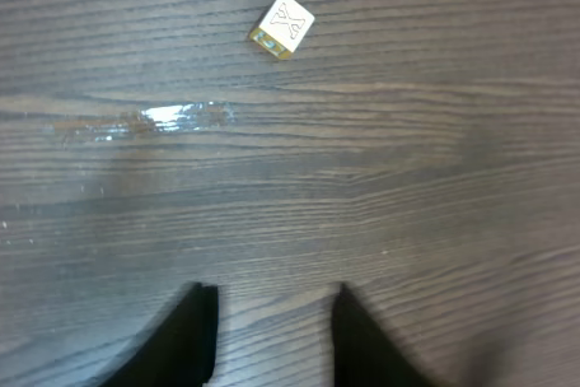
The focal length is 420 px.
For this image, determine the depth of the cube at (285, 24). About 28.4 cm.
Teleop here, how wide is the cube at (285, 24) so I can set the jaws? Looks like 3.0 cm.
